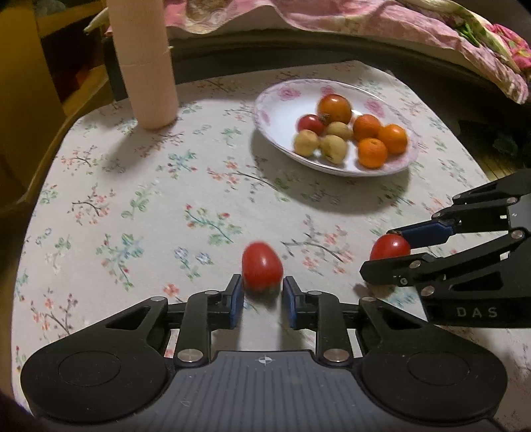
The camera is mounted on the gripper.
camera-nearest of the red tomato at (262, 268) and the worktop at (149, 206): the red tomato
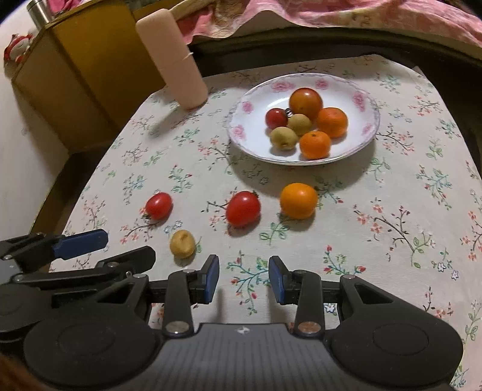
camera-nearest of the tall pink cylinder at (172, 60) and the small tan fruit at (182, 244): the small tan fruit
